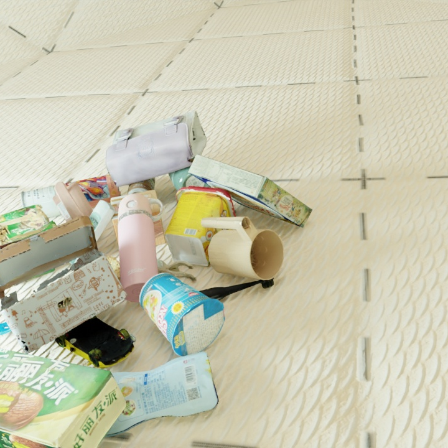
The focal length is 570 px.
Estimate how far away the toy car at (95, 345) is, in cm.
87.0
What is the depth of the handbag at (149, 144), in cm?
124.8
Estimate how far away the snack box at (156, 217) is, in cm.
114.1
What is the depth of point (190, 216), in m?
1.01
